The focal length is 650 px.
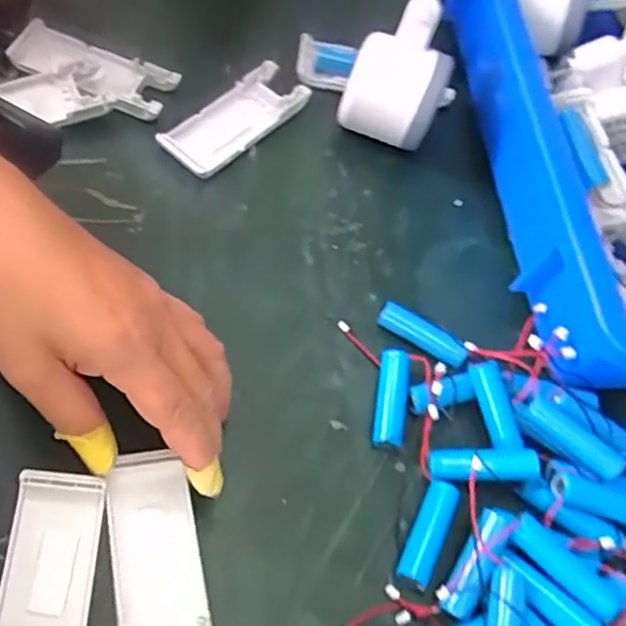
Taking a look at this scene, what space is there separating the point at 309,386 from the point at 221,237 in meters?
0.104

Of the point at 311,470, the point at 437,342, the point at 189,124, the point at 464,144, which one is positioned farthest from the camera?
the point at 464,144

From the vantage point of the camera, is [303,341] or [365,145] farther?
[365,145]

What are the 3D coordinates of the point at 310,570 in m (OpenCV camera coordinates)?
(-0.002, 0.120, 0.304)

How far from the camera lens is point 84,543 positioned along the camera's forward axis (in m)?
0.282

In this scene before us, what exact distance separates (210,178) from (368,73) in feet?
0.381

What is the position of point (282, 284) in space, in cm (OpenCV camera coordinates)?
(-1.9, -1.6, 37.8)

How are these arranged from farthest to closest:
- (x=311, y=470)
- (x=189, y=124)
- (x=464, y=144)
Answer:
1. (x=464, y=144)
2. (x=189, y=124)
3. (x=311, y=470)

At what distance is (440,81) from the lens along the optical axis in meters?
0.424

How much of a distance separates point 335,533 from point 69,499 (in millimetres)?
127

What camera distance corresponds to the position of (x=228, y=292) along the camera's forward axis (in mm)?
368

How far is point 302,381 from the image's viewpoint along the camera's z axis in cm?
35.2

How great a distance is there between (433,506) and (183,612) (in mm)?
128

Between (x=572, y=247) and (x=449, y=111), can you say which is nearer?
(x=572, y=247)

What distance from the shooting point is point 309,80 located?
45.0 cm

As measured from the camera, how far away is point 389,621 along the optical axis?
0.301 m

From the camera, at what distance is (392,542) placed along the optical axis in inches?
12.63

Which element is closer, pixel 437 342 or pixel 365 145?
pixel 437 342

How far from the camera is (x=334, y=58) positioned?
0.462 metres

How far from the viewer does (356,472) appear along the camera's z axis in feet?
1.094

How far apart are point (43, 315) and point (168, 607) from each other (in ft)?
0.459

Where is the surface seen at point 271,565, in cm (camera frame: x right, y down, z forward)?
(-2.0, 11.8, 30.2)

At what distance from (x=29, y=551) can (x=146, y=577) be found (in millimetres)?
54
